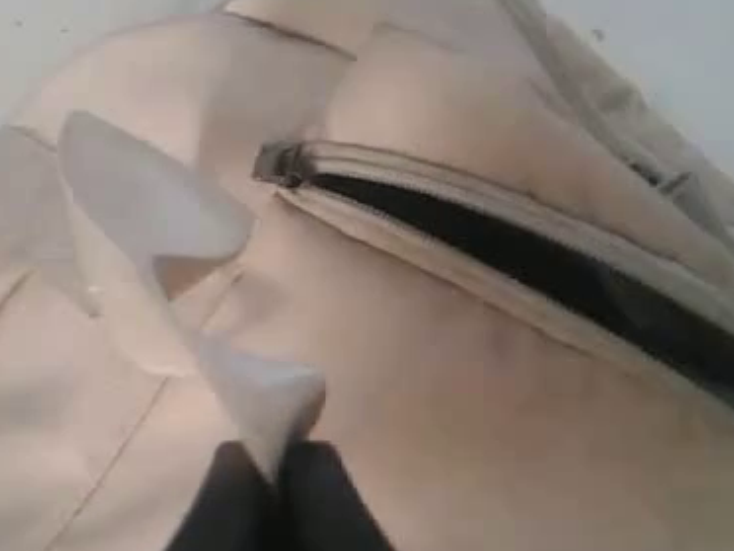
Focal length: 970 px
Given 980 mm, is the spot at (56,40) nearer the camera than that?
yes
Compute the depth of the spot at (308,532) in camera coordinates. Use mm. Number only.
94
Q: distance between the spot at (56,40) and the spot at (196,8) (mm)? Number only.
68
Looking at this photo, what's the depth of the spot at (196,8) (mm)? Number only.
455
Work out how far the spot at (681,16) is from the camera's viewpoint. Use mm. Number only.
468
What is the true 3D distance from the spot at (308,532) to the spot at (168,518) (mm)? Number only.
222
